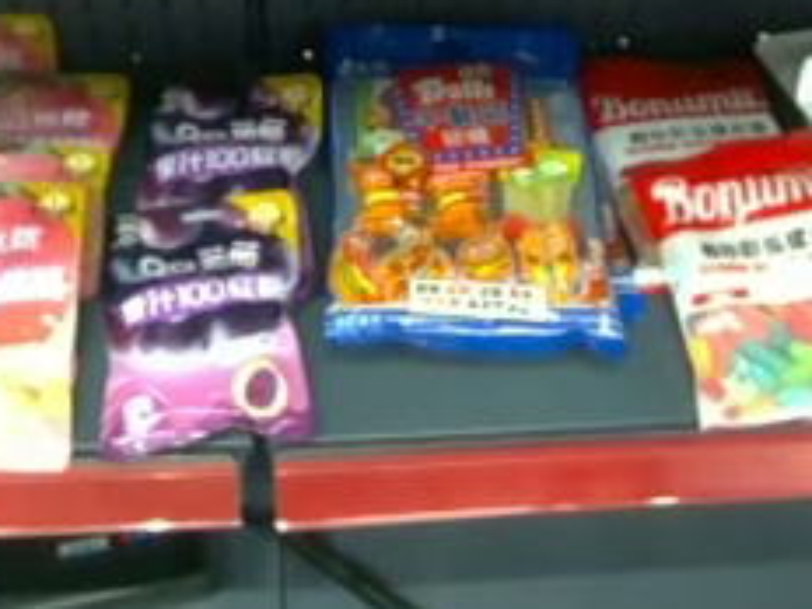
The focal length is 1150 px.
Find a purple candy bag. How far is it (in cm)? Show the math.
Location: (208, 355)
Opposite edges: (109, 336), (291, 324)
Size in pixels = sqrt((291 - 109)**2 + (336 - 324)**2) = 182 px
Physical size ~ 9.7 cm
Depth = focal length * physical size / size in pixels = 1150 * 9.7 / 182 = 61.3 cm
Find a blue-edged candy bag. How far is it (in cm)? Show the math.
Location: (470, 250)
Opposite edges: (339, 189), (598, 192)
Size in pixels = sqrt((598 - 339)**2 + (192 - 189)**2) = 259 px
Physical size ~ 15.0 cm
Depth = focal length * physical size / size in pixels = 1150 * 15.0 / 259 = 66.6 cm
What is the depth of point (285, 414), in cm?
58.7
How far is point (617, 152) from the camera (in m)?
0.703
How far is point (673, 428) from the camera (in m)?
0.603
